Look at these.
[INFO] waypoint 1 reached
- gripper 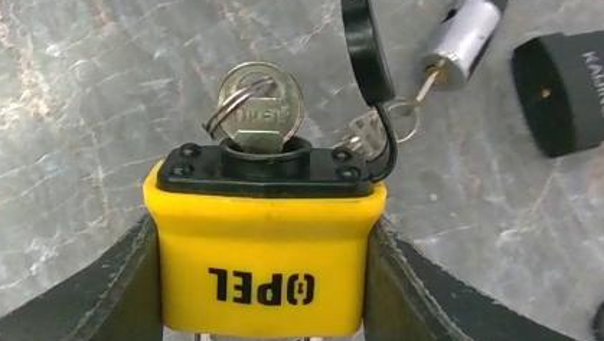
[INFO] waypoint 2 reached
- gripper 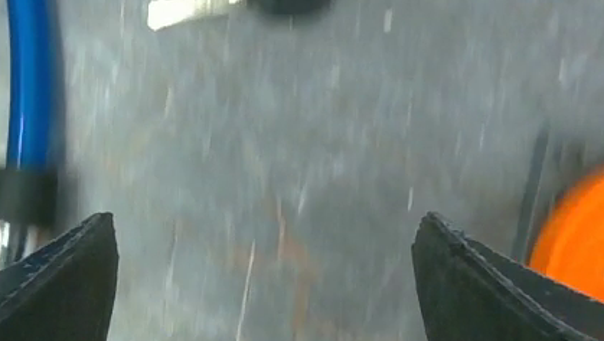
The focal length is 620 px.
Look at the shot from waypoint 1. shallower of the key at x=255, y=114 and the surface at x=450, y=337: the surface at x=450, y=337
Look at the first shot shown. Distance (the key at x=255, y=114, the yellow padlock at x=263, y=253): 2.9 centimetres
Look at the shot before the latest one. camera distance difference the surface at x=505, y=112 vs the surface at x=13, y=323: 22.4 centimetres
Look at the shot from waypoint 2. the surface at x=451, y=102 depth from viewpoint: 22.1 centimetres
